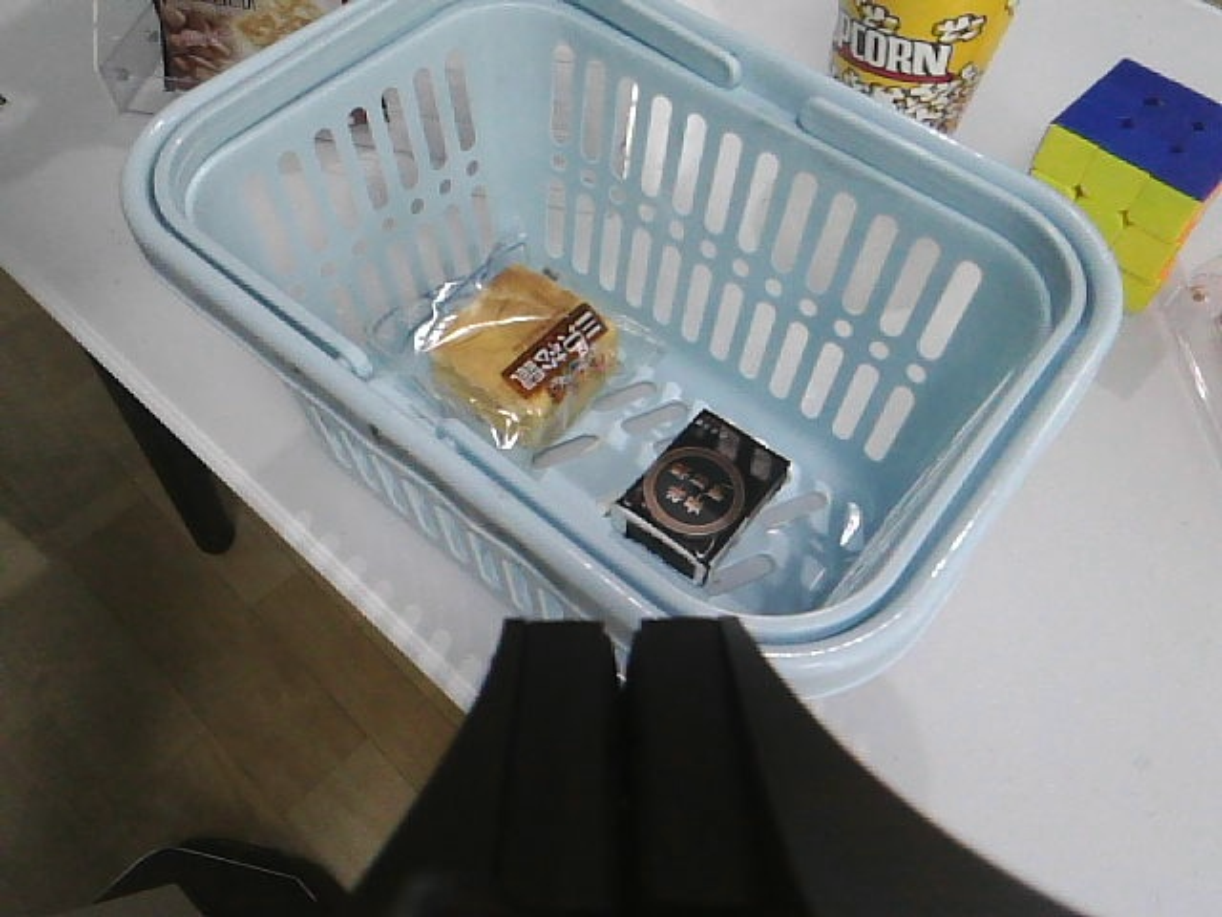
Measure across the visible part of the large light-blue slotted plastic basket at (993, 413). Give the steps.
Real size ≈ 31.7 cm
Edges: (180, 97), (997, 505)
Apparent size = √((997 − 180)² + (505 − 97)²) = 913 px
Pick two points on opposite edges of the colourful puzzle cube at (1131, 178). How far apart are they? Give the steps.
Real size ≈ 9.0 cm
Edges: (1048, 127), (1197, 220)
Apparent size = √((1197 − 1048)² + (220 − 127)²) = 176 px
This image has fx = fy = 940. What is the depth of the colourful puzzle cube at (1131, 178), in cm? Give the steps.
Depth = focal length × real size ÷ apparent size = 940 × 9.0 ÷ 176 = 48.1 cm
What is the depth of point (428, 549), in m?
0.46
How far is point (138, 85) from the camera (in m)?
0.63
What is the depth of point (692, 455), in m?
0.46
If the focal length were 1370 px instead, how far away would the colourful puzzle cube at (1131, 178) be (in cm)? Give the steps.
Depth = focal length × real size ÷ apparent size = 1370 × 9.0 ÷ 176 = 70.1 cm
